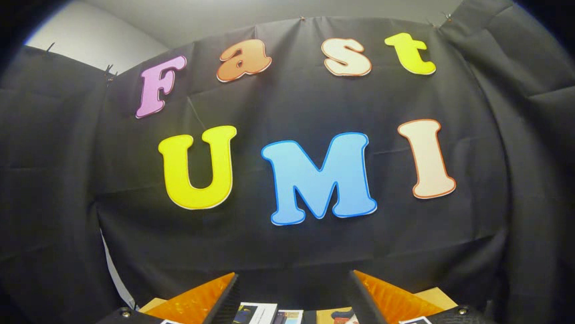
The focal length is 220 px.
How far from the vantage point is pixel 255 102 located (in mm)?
792

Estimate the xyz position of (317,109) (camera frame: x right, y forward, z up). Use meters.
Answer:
(0.102, 0.750, 0.214)

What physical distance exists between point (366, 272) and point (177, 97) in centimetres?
109.7

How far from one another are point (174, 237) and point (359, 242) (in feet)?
2.224

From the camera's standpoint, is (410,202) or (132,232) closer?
(410,202)

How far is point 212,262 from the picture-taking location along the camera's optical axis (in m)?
0.680

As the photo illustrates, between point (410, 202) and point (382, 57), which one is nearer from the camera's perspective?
point (410, 202)

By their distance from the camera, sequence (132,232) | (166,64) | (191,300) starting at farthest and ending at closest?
(166,64)
(132,232)
(191,300)

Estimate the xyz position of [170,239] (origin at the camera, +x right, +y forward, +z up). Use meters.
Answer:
(-0.460, 0.717, -0.326)

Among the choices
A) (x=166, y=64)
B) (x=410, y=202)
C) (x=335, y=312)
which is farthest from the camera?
(x=166, y=64)

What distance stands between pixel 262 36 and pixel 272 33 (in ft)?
0.166

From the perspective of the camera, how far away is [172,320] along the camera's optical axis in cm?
6.4

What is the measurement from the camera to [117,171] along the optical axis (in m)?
0.820

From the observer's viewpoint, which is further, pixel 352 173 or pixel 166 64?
pixel 166 64

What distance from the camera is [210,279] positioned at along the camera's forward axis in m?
0.666

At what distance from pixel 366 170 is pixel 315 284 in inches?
18.41

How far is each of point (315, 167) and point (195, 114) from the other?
0.537 meters

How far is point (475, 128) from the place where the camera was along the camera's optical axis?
2.054ft

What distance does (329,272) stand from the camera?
62.1 centimetres

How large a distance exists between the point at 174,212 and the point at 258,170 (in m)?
0.380

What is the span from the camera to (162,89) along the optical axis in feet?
2.974

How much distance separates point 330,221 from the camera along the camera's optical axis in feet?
2.156

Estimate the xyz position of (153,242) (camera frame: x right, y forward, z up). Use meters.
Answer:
(-0.559, 0.723, -0.355)
